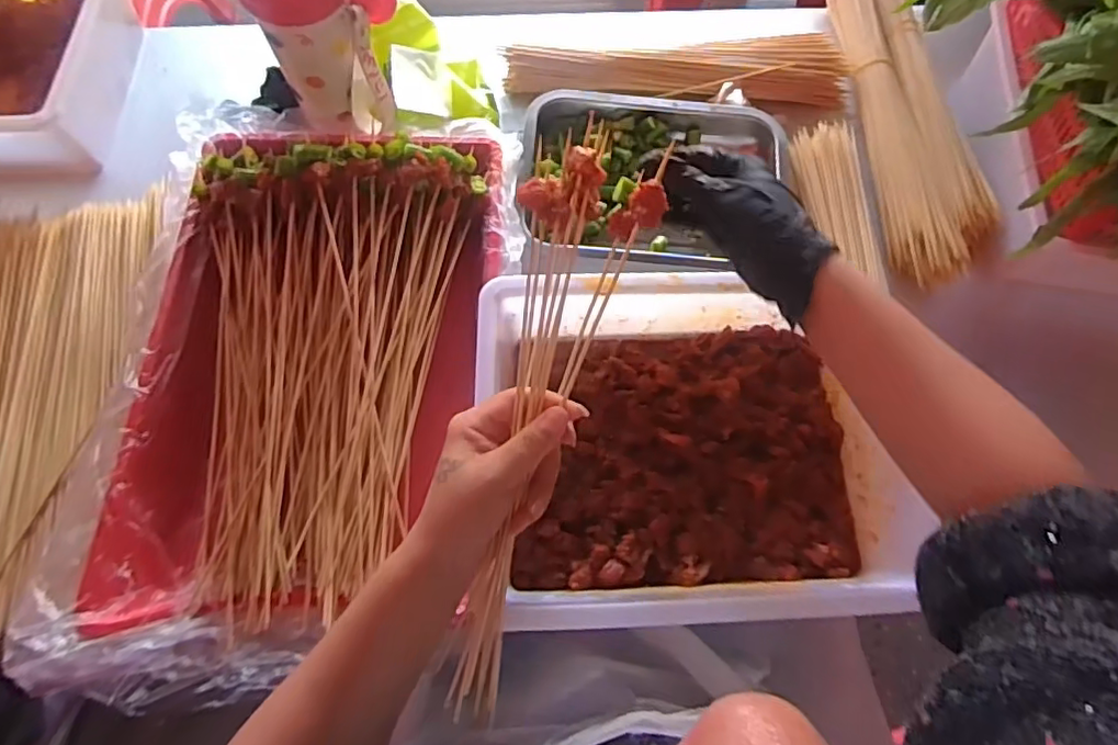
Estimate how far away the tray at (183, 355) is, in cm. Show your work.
Opposite edges: (492, 141), (83, 635)
True size ≈ 48.2 cm
Apparent size = √((492 - 83)² + (635 - 141)²) = 641 px
Focal length ≈ 630 px
Distance from the camera = focal length × true size / apparent size = 630 × 48.2 / 641 = 47.4 cm
